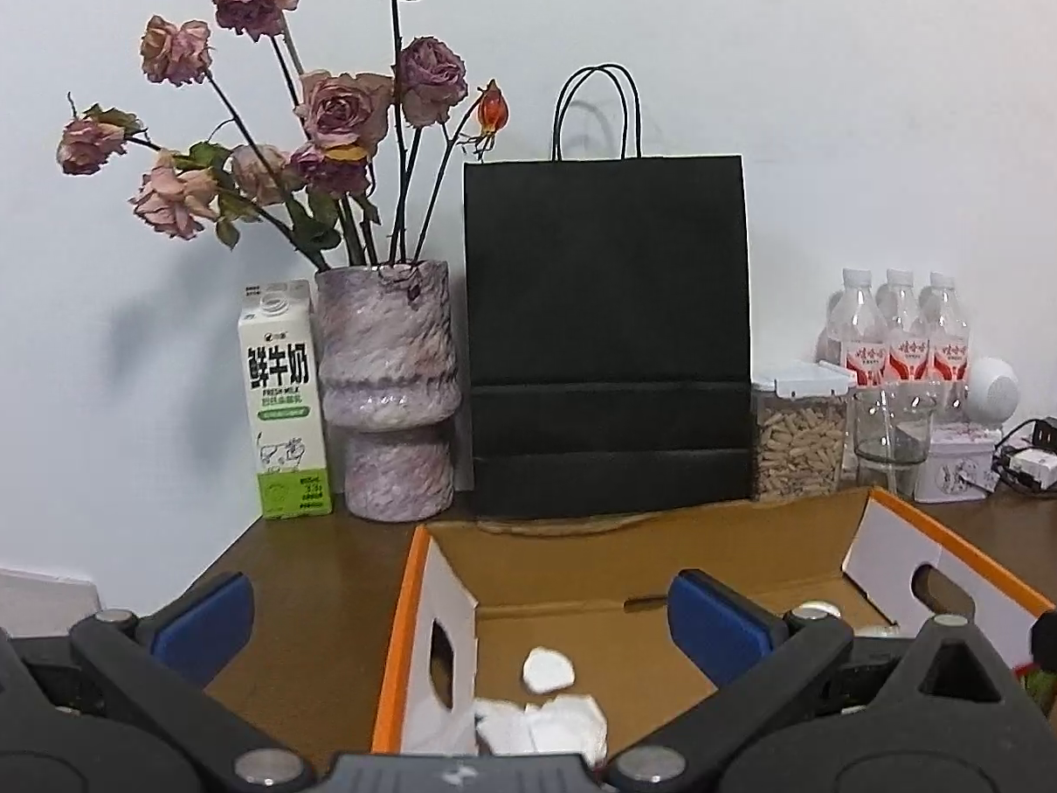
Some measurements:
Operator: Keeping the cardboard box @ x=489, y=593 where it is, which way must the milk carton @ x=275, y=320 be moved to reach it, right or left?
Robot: right
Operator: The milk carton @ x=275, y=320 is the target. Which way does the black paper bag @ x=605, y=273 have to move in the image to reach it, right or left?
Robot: left
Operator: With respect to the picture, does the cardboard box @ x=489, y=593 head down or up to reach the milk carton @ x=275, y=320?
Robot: up
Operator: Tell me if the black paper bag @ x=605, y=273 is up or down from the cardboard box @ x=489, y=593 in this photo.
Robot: up
